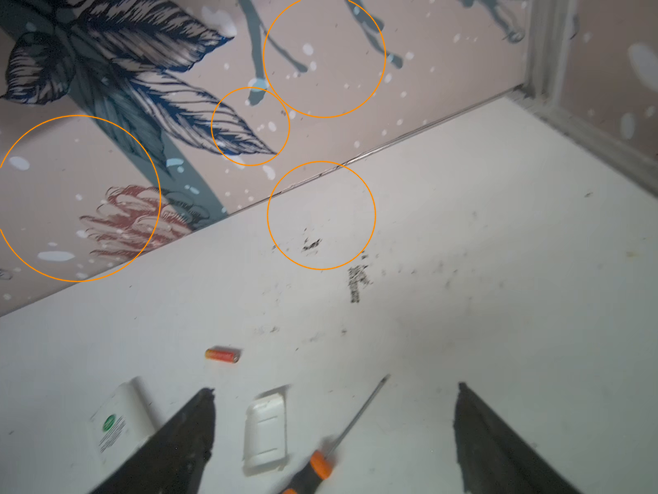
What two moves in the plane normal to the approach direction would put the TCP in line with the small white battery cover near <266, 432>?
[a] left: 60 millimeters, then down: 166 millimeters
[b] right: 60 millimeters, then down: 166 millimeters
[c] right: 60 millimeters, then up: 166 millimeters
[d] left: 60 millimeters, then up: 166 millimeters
[a]
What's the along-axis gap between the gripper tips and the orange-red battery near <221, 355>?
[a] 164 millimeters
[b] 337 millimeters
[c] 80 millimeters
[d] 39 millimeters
[a]
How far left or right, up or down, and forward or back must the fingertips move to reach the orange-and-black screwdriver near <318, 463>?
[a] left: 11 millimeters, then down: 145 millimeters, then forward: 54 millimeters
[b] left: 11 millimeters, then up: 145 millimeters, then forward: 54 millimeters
[a]
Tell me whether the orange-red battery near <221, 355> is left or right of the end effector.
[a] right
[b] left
[b]
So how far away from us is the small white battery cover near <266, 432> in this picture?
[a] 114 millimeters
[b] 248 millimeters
[b]
